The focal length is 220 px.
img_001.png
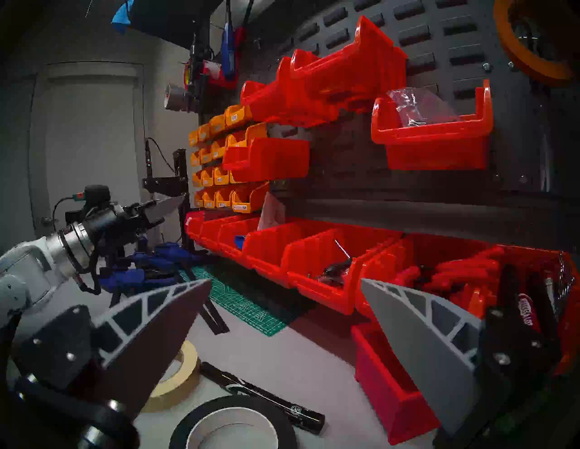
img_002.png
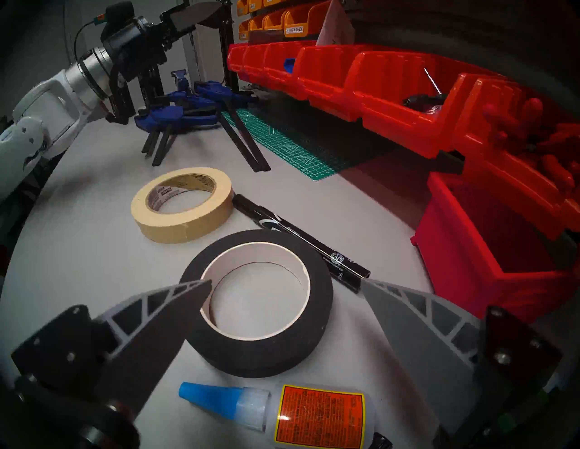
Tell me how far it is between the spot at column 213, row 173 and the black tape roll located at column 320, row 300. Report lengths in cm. 20.5 centimeters
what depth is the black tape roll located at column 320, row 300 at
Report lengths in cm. 14.5 centimeters
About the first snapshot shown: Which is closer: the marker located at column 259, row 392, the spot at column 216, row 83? the marker located at column 259, row 392
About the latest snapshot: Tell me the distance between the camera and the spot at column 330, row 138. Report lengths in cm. 40.8 centimeters
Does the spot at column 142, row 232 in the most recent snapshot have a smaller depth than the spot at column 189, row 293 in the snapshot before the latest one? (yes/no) no
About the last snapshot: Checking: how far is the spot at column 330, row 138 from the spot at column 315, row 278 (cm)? 32.6 centimeters
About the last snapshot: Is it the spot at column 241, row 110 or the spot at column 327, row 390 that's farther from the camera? the spot at column 241, row 110
